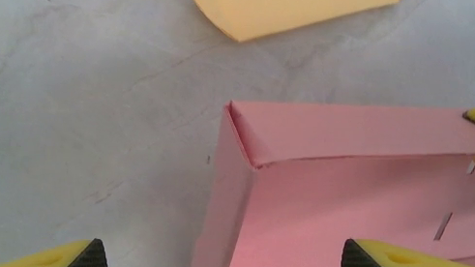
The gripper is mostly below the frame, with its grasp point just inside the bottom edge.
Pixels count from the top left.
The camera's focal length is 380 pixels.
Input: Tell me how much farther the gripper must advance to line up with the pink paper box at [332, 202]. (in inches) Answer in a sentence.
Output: Counting only the direction the gripper points, the pink paper box at [332, 202] is ahead of the jaw tips by 3.0 inches.
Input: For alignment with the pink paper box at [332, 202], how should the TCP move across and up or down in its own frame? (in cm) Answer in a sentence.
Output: To center the pink paper box at [332, 202] on the tool axis, the gripper moves 5.2 centimetres right and 4.3 centimetres down.
